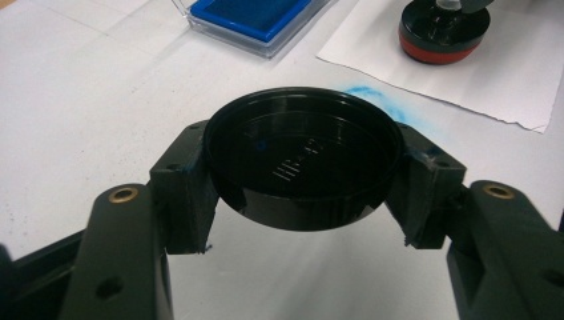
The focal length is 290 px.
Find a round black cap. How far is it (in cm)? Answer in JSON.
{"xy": [302, 143], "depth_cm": 9.8}
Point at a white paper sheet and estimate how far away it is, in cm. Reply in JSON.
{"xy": [492, 74], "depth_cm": 18.4}
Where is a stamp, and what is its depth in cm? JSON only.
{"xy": [443, 31], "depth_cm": 17.8}
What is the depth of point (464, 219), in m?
0.069
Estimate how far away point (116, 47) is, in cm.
24.8
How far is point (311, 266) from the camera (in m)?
0.137
